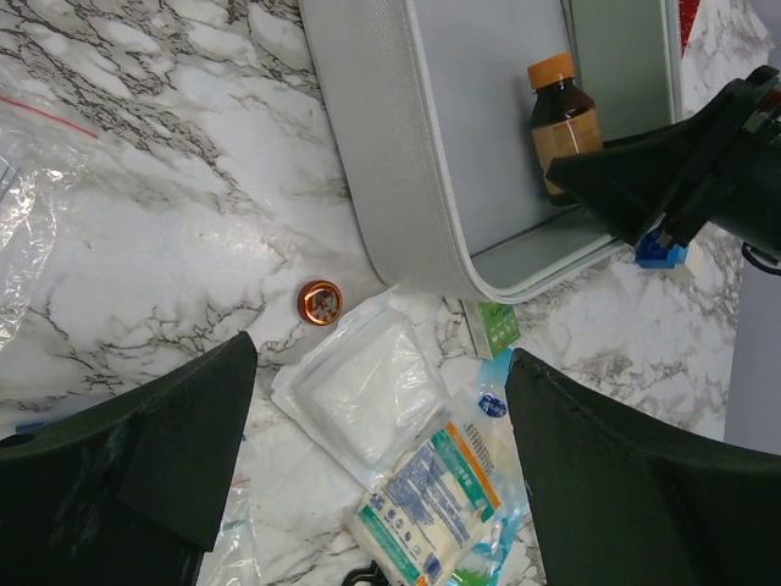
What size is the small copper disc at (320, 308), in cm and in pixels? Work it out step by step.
Actual size ≈ 2.5 cm
Opposite edges: (320, 281), (320, 325)
Apparent size = 325 − 281 = 44 px
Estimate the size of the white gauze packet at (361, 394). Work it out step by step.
Actual size ≈ 8.4 cm
Opposite edges: (315, 441), (416, 340)
Apparent size = √((416 − 315)² + (441 − 340)²) = 143 px
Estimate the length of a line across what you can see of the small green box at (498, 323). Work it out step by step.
Actual size ≈ 3.7 cm
Opposite edges: (470, 331), (517, 319)
Apparent size = √((517 − 470)² + (331 − 319)²) = 49 px
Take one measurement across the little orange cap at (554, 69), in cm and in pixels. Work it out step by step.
Actual size ≈ 2.9 cm
Opposite edges: (530, 78), (572, 63)
Apparent size = √((572 − 530)² + (78 − 63)²) = 45 px
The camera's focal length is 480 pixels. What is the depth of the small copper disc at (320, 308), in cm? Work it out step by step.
Depth = focal length × actual size / apparent size = 480 × 2.5 / 44 = 27.3 cm
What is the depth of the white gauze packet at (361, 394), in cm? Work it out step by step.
Depth = focal length × actual size / apparent size = 480 × 8.4 / 143 = 28.2 cm
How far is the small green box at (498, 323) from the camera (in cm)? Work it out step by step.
Depth = focal length × actual size / apparent size = 480 × 3.7 / 49 = 36.2 cm
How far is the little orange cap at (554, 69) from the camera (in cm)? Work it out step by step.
Depth = focal length × actual size / apparent size = 480 × 2.9 / 45 = 30.9 cm
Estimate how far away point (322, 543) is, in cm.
28.8
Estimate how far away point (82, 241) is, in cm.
20.5
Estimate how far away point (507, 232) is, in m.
0.359
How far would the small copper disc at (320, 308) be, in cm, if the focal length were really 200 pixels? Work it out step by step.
Depth = focal length × actual size / apparent size = 200 × 2.5 / 44 = 11.4 cm
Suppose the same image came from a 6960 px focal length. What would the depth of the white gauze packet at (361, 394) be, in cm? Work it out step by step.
Depth = focal length × actual size / apparent size = 6960 × 8.4 / 143 = 408.8 cm
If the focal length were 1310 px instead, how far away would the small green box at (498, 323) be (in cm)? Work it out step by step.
Depth = focal length × actual size / apparent size = 1310 × 3.7 / 49 = 98.9 cm
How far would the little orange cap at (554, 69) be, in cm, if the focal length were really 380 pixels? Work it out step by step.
Depth = focal length × actual size / apparent size = 380 × 2.9 / 45 = 24.5 cm
